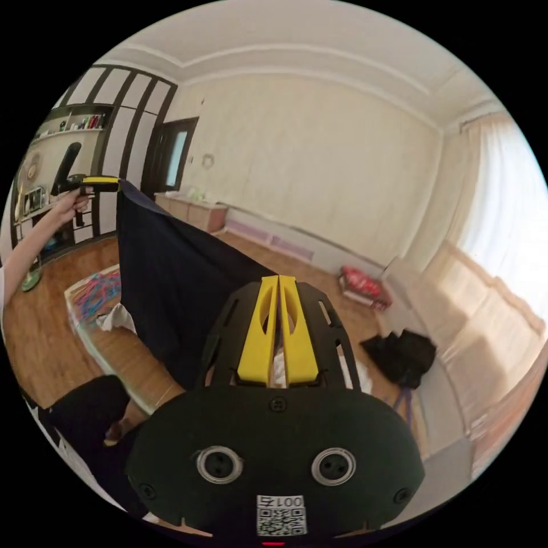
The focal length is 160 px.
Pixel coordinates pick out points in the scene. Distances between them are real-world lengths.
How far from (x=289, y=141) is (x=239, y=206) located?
104.9cm

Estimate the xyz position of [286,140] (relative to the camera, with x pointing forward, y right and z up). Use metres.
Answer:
(1.484, 0.121, 1.615)

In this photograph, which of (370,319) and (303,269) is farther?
(303,269)

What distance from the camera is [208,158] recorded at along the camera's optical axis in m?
1.806

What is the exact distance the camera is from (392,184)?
1.365 metres

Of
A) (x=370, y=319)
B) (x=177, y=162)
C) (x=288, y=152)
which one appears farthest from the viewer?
(x=177, y=162)

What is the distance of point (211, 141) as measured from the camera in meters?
1.687

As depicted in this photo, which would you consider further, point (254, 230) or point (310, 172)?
point (254, 230)

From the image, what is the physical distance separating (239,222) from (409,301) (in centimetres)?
215.9

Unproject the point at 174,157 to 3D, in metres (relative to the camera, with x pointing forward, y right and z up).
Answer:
(1.915, -1.695, 2.007)

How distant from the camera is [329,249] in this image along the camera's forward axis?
1.893m

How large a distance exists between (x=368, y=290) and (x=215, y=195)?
7.433 ft

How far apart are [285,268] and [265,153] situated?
56.40 inches

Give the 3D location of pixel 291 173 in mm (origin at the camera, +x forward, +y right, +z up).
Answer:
(1649, 180, 1208)

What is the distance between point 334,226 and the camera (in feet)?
5.823

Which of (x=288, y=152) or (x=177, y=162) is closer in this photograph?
(x=288, y=152)

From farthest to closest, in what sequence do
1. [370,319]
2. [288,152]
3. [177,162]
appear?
1. [177,162]
2. [288,152]
3. [370,319]

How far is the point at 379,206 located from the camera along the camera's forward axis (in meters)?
1.519

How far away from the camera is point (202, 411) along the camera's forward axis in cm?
4.0

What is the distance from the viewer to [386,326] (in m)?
1.212

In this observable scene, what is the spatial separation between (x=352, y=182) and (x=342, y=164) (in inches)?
9.44

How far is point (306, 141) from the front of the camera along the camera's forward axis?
144.1 centimetres

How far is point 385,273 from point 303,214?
49.60 inches
